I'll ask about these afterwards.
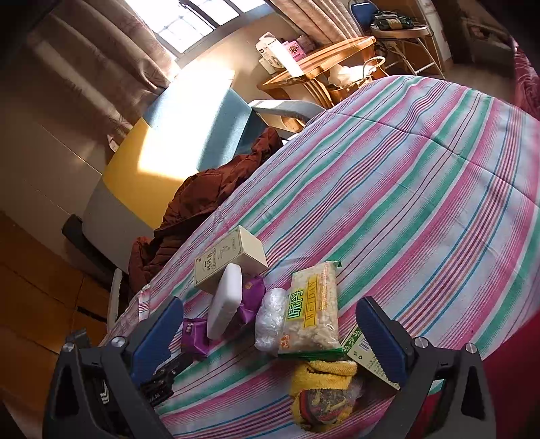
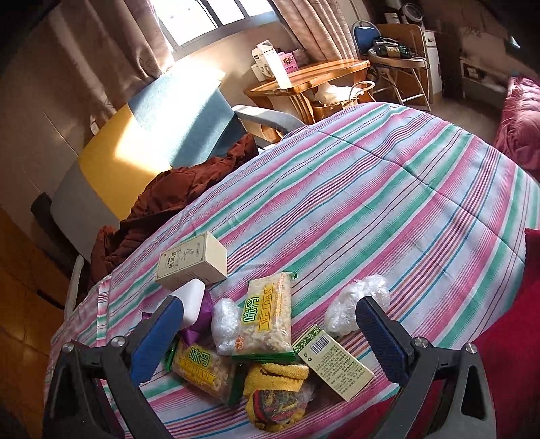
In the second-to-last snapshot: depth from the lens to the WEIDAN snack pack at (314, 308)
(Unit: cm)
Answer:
Approx. 17.3 cm
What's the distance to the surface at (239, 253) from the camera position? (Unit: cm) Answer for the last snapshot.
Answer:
Approx. 29.3 cm
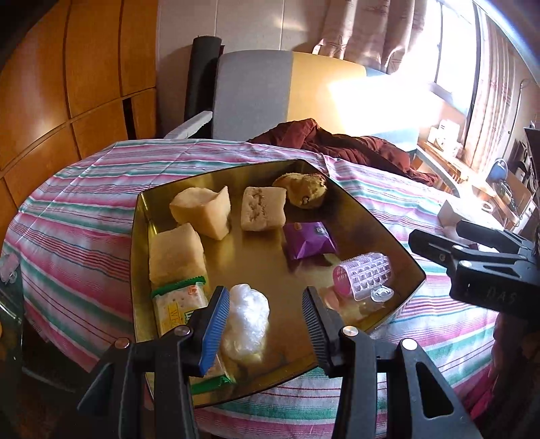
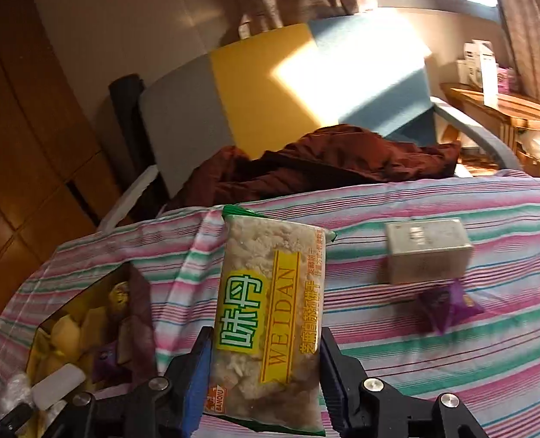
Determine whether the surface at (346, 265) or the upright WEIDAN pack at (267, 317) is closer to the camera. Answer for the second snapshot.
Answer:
The upright WEIDAN pack at (267, 317)
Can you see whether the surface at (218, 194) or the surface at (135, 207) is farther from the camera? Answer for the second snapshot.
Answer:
The surface at (135, 207)
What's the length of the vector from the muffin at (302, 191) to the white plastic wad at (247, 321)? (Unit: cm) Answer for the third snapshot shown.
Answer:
Approx. 19.7 cm
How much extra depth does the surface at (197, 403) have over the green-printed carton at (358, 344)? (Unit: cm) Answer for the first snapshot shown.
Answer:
Approx. 8.1 cm
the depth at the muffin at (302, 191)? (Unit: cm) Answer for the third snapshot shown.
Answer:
Approx. 28.5 cm
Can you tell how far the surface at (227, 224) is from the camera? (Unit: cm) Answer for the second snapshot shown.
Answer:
Approx. 34.0 cm
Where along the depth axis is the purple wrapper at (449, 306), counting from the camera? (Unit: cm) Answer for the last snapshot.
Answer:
Approx. 20.2 cm
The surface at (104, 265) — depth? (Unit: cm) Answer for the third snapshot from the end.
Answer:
Approx. 52.8 cm
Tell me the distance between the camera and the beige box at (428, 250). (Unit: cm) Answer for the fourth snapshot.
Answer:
Approx. 23.8 cm
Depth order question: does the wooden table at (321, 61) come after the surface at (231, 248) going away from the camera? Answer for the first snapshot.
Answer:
Yes
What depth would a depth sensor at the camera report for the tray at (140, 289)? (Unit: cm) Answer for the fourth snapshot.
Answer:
Approx. 34.1 cm
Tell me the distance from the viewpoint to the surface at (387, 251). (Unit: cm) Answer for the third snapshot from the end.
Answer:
Approx. 20.4 cm
